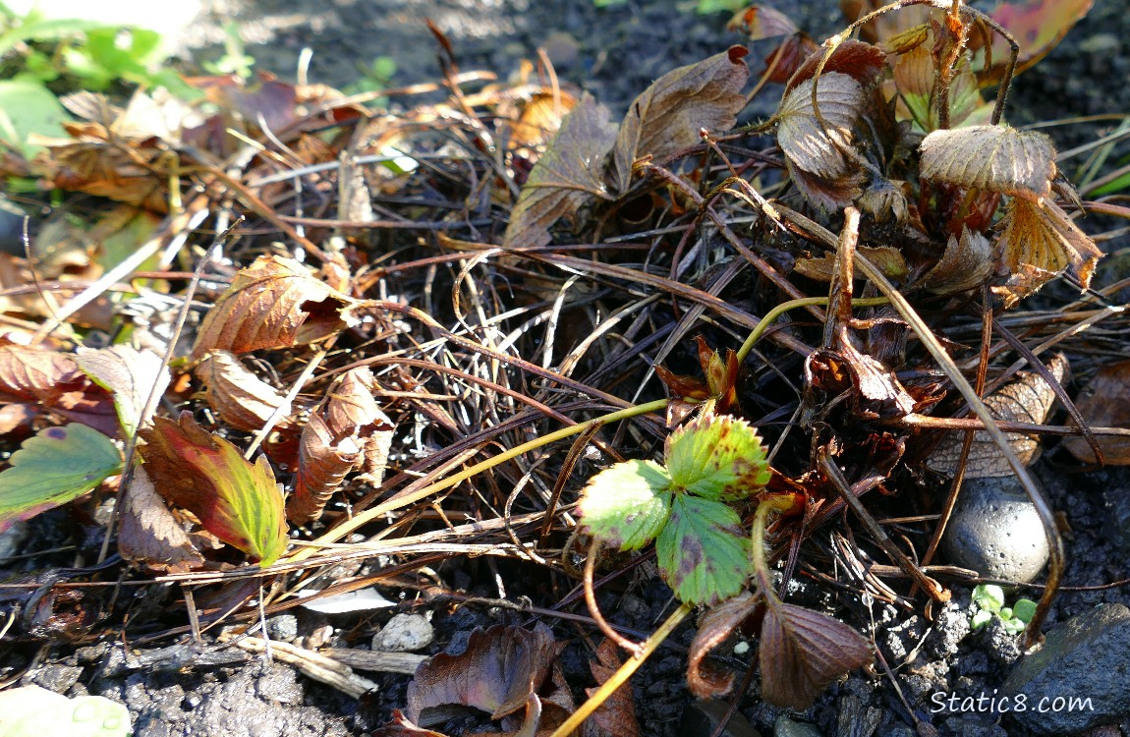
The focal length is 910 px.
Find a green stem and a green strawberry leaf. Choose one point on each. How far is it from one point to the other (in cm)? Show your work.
Green stem: pixel (469, 474), depth ≈ 23.6 cm
Green strawberry leaf: pixel (217, 486), depth ≈ 22.7 cm
Difference in the image plane ≈ 6.2 cm
Depth difference = 23.6 - 22.7 = 0.9 cm
Total distance = sqrt(difference in the image plane^2 + depth difference^2) = sqrt(6.2^2 + 0.9^2) = 6.3 cm
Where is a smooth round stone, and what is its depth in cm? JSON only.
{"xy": [996, 532], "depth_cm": 23.6}
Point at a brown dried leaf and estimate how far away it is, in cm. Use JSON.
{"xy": [272, 310], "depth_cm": 25.4}
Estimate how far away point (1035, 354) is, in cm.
25.4
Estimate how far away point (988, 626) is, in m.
0.231
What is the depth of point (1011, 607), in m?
0.236
